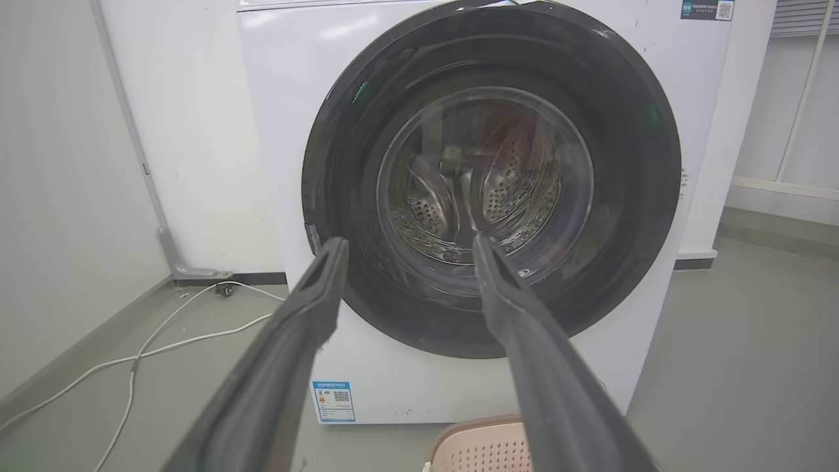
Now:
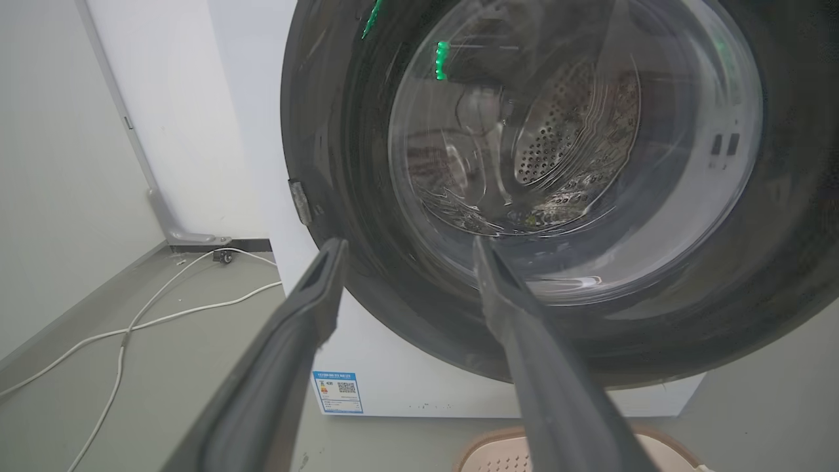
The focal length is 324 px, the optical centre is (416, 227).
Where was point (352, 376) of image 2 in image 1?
[347, 385]
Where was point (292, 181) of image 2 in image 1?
[308, 223]
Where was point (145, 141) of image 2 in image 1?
[160, 185]
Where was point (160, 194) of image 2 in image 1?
[169, 232]
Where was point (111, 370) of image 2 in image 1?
[122, 393]
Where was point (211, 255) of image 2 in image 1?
[213, 288]
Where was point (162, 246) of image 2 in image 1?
[167, 280]
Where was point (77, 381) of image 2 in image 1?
[89, 404]
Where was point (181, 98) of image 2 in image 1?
[196, 148]
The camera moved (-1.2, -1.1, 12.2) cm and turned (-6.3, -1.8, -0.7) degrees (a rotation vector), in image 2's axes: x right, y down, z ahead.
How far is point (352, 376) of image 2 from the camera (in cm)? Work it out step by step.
In image 1: (347, 385)
Lens distortion: small
With the camera's turn undone = (347, 385) rotated by (6.3, 1.8, 0.7) degrees = (359, 341)
Disparity in y = 341 - 376 = -35 px
Pixels from centre = 341 - 227 = 114 px
Depth = (focal length * move down - pixels from centre * move ahead) / disparity = (324 * (-1.1) - 114 * 12.2) / (-35) = (-356.4 - 1390.8) / (-35) = -1747.2 / (-35) = 49.9 cm
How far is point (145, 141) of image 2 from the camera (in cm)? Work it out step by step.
In image 1: (160, 185)
Lens distortion: small
With the camera's turn undone = (160, 185) rotated by (6.3, 1.8, 0.7) degrees = (172, 146)
Disparity in x = 172 - 145 = 27 px
Pixels from centre = 172 - 416 = -244 px
Depth = (focal length * move right - pixels from centre * move ahead) / disparity = (324 * (-1.2) - (-244) * 12.2) / 27 = (-388.8 - (-2976.8)) / 27 = 2588 / 27 = 95.9 cm
